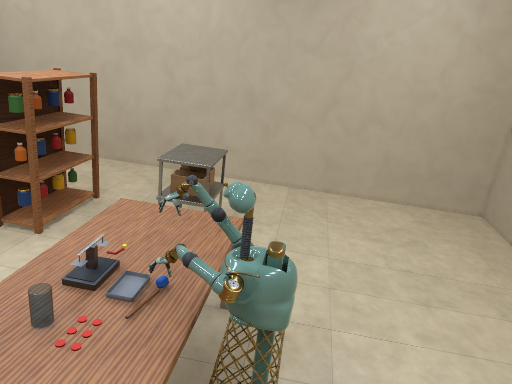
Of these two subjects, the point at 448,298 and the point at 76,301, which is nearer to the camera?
the point at 76,301

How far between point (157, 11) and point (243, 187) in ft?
16.863

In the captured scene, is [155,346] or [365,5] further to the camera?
[365,5]

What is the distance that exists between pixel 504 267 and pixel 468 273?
1.910 ft

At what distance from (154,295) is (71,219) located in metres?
2.913

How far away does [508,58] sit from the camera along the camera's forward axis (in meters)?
5.323

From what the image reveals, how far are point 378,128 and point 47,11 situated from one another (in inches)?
210.48

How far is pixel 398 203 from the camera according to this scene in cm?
618.1

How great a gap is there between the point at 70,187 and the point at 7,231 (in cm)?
138.6

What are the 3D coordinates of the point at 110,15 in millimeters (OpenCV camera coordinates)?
(-2188, -2654, 5970)

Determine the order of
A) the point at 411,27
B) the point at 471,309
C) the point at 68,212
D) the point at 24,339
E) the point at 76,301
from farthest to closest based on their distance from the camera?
1. the point at 411,27
2. the point at 68,212
3. the point at 471,309
4. the point at 76,301
5. the point at 24,339

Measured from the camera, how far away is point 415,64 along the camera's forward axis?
217.51 inches

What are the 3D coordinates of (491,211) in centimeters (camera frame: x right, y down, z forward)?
(343.0, 28.4, 578.1)

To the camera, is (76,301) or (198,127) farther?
(198,127)

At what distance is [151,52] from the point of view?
19.840 ft

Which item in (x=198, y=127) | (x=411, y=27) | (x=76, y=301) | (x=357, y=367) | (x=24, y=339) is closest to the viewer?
(x=24, y=339)

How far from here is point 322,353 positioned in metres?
2.864

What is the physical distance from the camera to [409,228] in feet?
17.360

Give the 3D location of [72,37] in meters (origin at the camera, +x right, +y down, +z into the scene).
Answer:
(-2.850, -2.400, 6.167)

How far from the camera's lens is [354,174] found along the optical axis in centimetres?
614.6

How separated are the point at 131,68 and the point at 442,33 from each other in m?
4.531

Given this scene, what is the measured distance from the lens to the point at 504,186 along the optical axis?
217.40 inches

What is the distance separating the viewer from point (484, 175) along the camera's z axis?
584.6 cm
